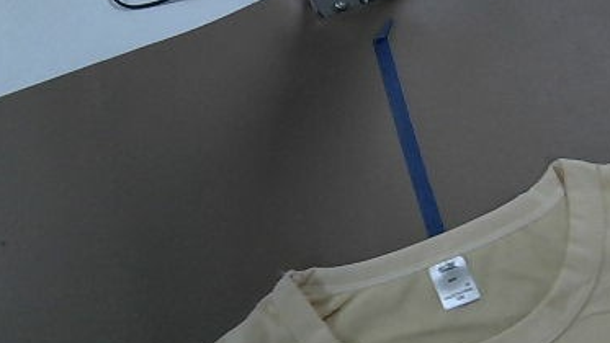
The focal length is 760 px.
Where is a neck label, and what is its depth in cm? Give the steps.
Pixel: (458, 285)
Opposite edges: (445, 260), (463, 305)
Apparent size = √((463 - 445)² + (305 - 260)²) = 48 px
True size ≈ 2.6 cm
Depth = focal length · true size / apparent size = 760 · 2.6 / 48 = 41.2 cm
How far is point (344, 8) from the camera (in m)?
0.492
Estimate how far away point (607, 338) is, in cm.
38.3
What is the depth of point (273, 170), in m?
0.471
